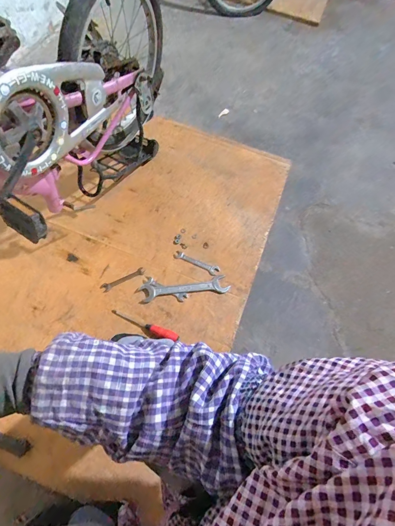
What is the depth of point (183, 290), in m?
0.928
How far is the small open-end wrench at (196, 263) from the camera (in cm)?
97.6
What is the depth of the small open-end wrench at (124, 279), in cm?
93.7
